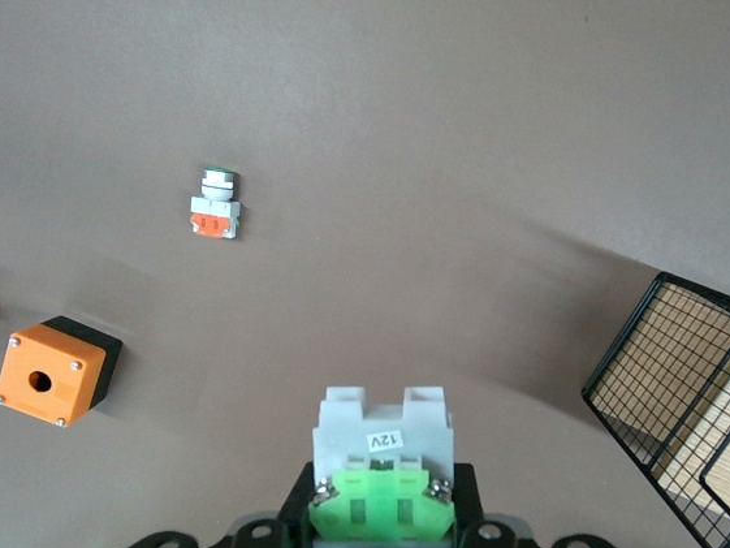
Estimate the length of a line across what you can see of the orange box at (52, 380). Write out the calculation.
Actual span ≈ 10.0 cm
Opposite edges: (39, 418), (73, 321)
Span in pixels = √((73 − 39)² + (418 − 321)²) = 103 px
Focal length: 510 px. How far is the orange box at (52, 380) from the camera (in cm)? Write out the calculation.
Depth = focal length × actual span ÷ span in pixels = 510 × 10.0 ÷ 103 = 49.5 cm
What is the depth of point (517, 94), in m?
0.473
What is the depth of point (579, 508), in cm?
59.5
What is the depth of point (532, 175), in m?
0.493
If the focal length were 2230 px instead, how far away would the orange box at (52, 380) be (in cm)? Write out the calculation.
Depth = focal length × actual span ÷ span in pixels = 2230 × 10.0 ÷ 103 = 216.5 cm
